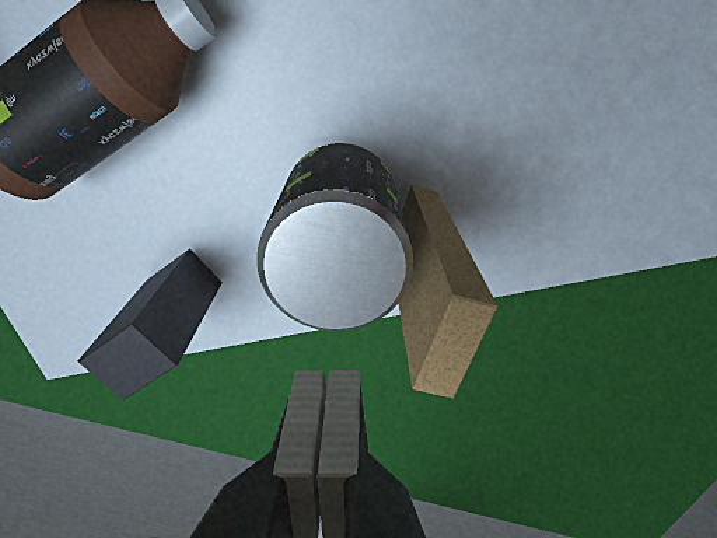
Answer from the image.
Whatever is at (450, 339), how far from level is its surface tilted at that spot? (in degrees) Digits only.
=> 0
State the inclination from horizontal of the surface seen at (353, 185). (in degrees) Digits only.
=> 89
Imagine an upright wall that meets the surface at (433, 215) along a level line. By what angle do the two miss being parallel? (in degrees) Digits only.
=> 0
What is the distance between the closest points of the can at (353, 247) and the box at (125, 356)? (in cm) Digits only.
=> 7.2
